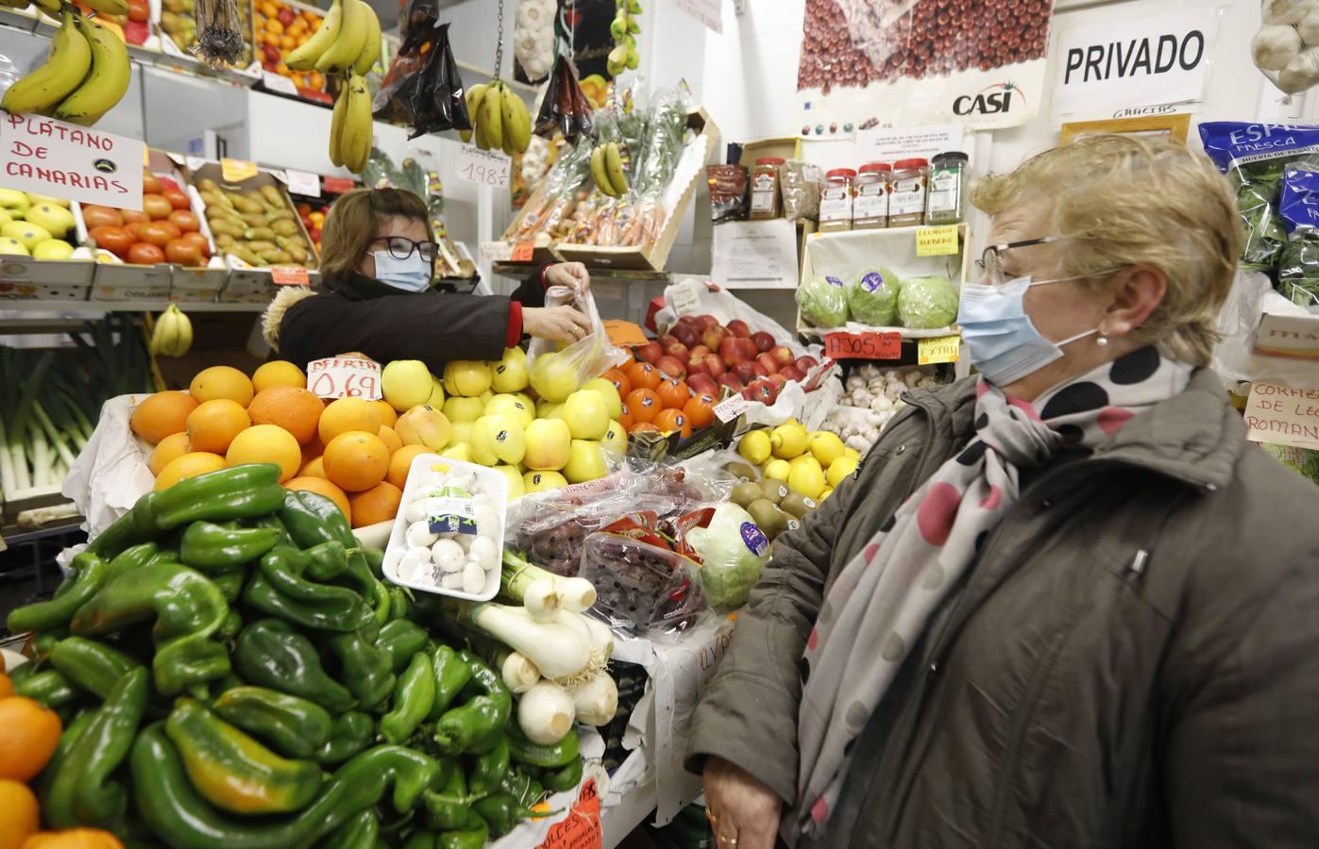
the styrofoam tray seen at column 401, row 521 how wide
15.1 centimeters
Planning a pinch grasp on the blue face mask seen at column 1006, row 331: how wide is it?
15.8 centimeters
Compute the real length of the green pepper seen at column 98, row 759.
14.7 centimeters
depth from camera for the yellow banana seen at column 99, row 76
136.6 centimeters
